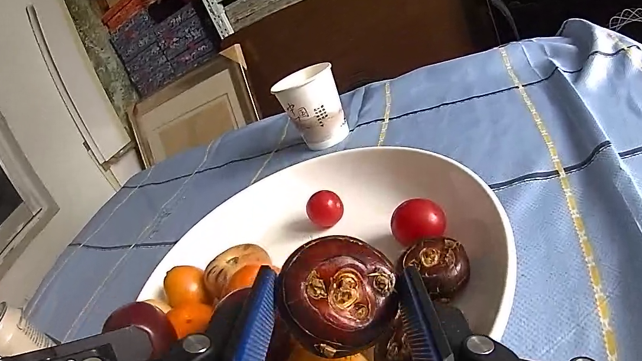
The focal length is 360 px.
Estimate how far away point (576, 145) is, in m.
0.236
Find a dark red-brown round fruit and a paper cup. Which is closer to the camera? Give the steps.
Dark red-brown round fruit: at (335, 293), depth ≈ 10.8 cm
Paper cup: at (305, 94), depth ≈ 37.5 cm
Comparison: 10.8 < 37.5
Closer to the camera: dark red-brown round fruit
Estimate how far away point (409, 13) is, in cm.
104.8
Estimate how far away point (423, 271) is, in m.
0.172
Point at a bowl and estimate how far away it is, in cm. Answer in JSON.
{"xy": [374, 179], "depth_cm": 27.9}
